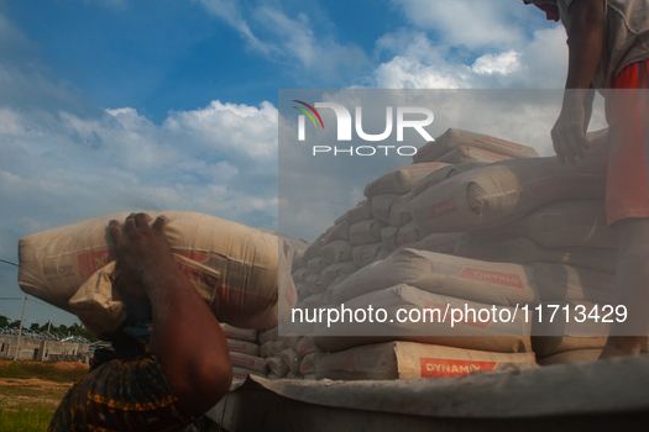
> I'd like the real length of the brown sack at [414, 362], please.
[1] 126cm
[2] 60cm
2
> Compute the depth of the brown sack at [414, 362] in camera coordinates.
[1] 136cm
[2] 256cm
1
